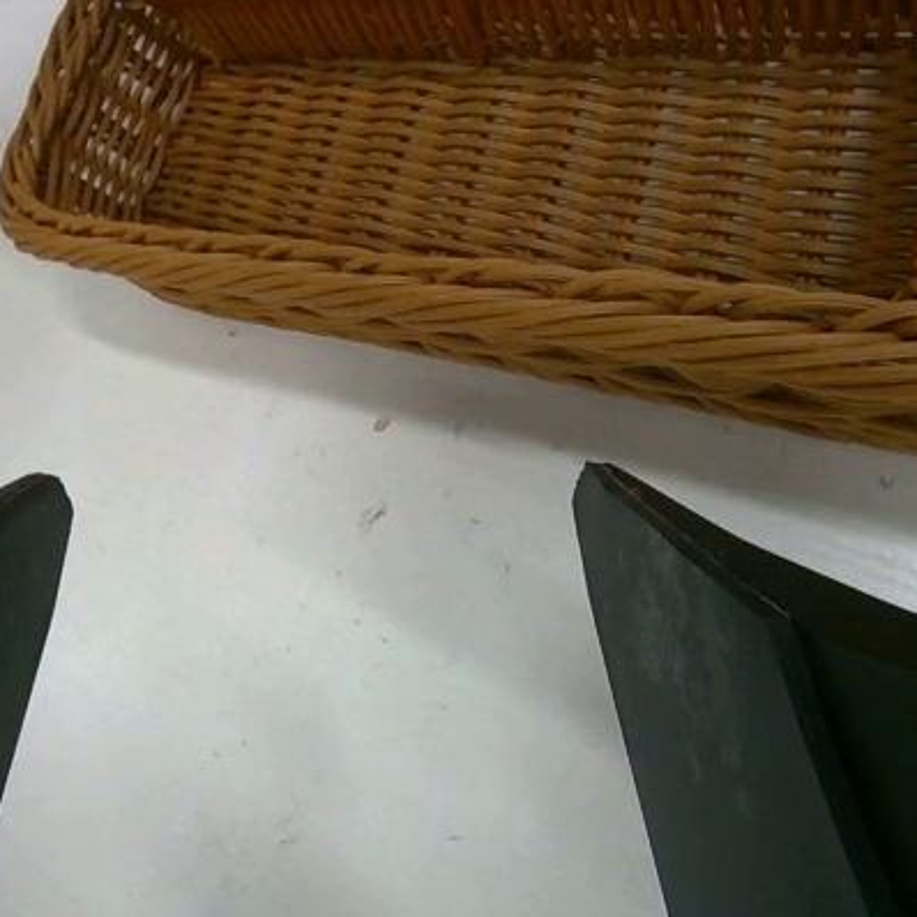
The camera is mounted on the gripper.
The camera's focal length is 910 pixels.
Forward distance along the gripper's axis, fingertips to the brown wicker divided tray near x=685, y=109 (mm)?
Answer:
Roughly 127 mm.
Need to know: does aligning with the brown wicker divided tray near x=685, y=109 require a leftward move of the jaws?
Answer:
No.
